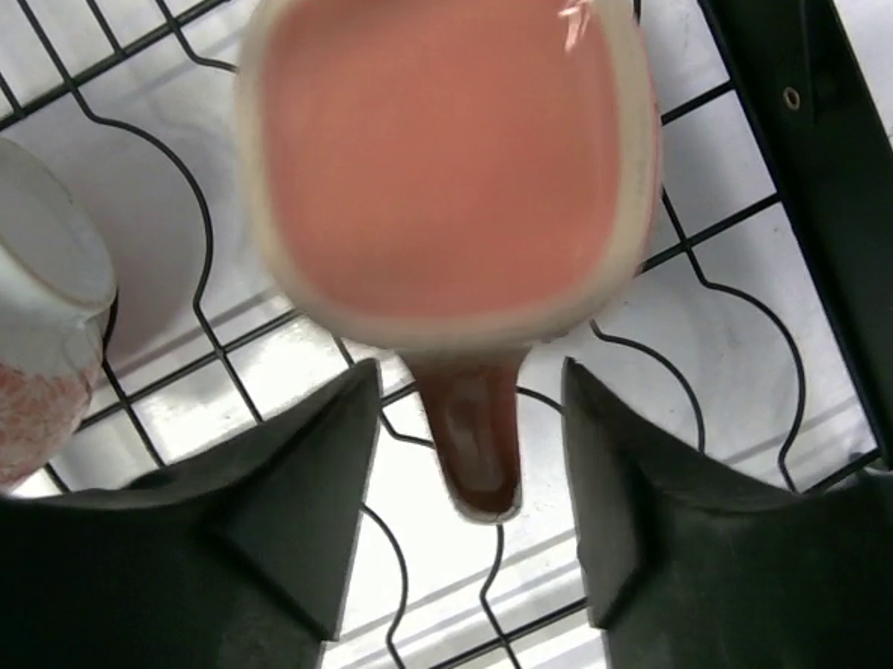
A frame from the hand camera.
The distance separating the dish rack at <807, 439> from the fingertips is 0.119 m.
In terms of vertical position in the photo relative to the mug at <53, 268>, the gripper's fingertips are further down.
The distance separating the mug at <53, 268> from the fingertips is 0.102 m.
